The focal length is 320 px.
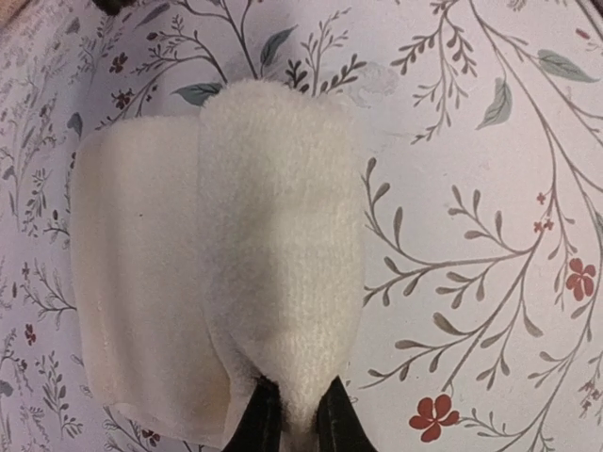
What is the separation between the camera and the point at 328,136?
0.088m

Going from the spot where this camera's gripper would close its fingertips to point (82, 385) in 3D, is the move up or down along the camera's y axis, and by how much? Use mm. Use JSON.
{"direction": "down", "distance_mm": 45}

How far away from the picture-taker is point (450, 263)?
0.105m

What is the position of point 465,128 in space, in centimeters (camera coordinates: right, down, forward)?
(6.5, -3.6, 11.0)

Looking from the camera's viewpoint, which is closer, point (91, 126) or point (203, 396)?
point (203, 396)

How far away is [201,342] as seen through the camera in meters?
0.099

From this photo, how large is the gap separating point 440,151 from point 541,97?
0.056 metres

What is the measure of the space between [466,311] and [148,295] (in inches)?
4.43

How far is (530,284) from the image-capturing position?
0.095 m

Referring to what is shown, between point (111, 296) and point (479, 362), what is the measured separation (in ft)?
0.451

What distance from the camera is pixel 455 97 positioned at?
112 millimetres

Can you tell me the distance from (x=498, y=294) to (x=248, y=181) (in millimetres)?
94

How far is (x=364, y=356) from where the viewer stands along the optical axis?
108 millimetres

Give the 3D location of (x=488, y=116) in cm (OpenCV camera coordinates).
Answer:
(7.5, -4.2, 10.8)

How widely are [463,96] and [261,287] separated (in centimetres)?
10.6

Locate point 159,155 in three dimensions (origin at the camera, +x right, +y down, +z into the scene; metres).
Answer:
(-0.050, -0.023, 0.106)

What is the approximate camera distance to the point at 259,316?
0.257 ft

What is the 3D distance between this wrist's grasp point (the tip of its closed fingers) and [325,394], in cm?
2.0

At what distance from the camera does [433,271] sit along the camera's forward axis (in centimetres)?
10.6

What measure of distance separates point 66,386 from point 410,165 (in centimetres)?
22.7

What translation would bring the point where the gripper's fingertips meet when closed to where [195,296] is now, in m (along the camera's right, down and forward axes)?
(-0.034, -0.027, 0.006)

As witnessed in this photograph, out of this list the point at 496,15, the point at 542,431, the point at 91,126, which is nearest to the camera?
the point at 542,431

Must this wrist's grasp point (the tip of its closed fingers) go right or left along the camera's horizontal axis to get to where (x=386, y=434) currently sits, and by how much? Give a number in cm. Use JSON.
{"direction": "right", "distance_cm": 3.3}

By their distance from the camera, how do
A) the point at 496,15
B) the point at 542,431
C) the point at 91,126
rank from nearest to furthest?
the point at 542,431 → the point at 496,15 → the point at 91,126

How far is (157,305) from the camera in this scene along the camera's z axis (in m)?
0.102

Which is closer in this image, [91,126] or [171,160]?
[171,160]
